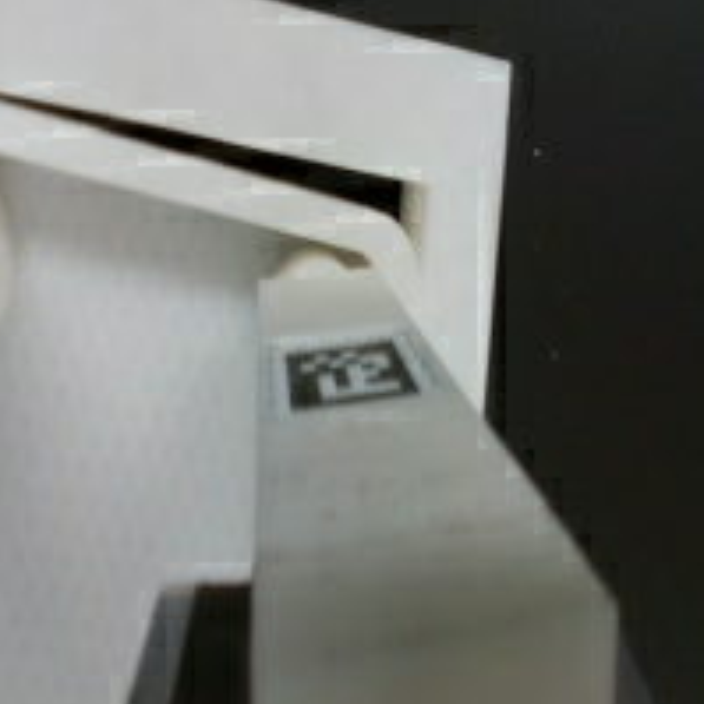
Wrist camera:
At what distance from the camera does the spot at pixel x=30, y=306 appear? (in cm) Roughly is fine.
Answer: roughly 16 cm
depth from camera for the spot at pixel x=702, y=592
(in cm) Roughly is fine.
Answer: roughly 21 cm
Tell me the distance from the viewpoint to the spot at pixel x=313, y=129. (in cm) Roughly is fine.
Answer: roughly 14 cm
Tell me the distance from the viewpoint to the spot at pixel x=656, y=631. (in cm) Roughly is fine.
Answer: roughly 21 cm
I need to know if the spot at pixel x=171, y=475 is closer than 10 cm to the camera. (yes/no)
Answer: no
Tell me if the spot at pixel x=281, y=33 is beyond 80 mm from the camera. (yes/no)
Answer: yes
